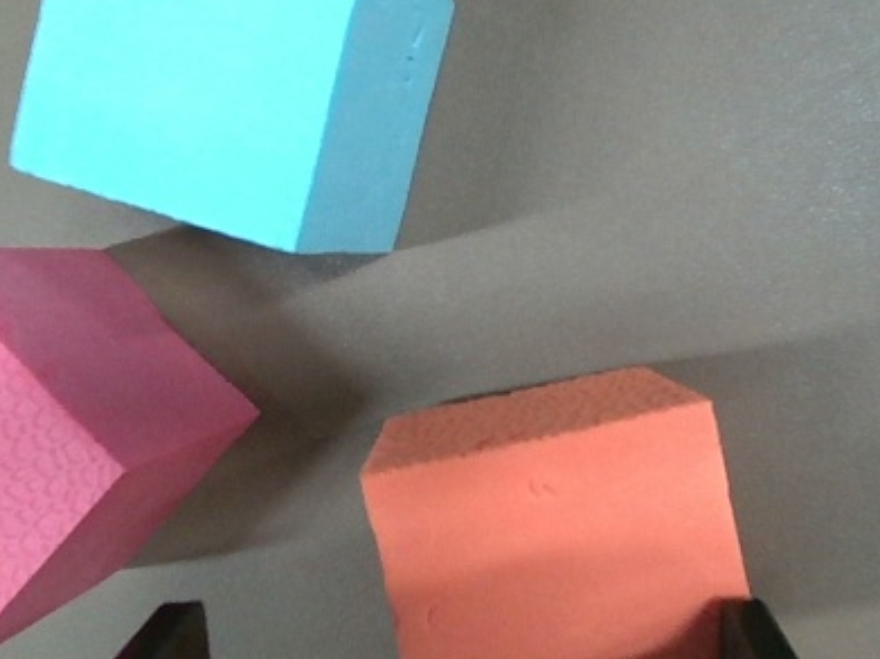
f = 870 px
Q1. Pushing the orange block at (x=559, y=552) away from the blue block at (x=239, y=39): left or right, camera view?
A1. Right

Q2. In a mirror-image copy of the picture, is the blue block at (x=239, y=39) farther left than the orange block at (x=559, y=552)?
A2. No

